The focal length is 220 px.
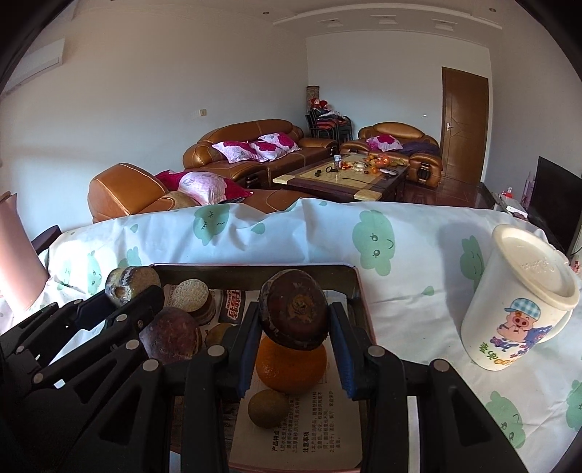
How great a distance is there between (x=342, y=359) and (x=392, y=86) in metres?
4.401

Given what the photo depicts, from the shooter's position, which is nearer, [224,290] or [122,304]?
[122,304]

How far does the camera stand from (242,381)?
66 mm

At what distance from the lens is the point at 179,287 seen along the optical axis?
0.582 ft

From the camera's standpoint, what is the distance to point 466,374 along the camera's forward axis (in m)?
0.120

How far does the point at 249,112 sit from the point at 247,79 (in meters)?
0.549

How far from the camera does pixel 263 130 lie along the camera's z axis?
278.3 centimetres

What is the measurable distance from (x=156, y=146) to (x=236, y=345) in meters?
2.620

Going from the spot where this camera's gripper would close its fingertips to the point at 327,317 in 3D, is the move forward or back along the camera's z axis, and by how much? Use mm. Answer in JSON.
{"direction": "back", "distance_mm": 21}

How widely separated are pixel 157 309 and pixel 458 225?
0.971 ft

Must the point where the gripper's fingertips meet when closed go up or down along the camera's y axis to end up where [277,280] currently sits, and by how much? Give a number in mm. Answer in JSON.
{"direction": "up", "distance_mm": 22}

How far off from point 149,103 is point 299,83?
2937mm

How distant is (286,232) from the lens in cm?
21.3

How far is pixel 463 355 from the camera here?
0.135 meters

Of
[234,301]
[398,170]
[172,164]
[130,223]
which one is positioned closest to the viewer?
[234,301]

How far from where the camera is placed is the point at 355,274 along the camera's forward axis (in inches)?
6.56

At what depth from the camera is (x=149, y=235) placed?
0.227m

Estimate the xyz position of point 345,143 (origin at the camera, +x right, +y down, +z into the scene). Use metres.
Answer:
(0.799, -1.660, 3.131)

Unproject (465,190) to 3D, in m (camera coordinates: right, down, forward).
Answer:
(2.836, -0.995, 2.785)

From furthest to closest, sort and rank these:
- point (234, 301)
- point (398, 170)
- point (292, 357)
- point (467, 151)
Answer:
point (467, 151), point (398, 170), point (234, 301), point (292, 357)

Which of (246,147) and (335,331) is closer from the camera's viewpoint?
(335,331)

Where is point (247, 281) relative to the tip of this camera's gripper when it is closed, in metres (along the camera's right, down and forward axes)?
(-0.043, -0.009, 0.067)

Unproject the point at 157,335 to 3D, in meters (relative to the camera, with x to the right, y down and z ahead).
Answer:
(-0.094, 0.059, 0.126)

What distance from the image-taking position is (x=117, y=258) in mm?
220

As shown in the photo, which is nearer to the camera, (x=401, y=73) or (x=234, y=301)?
(x=234, y=301)

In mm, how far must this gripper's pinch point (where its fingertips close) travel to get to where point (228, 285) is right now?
94

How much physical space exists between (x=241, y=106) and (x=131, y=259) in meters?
3.215
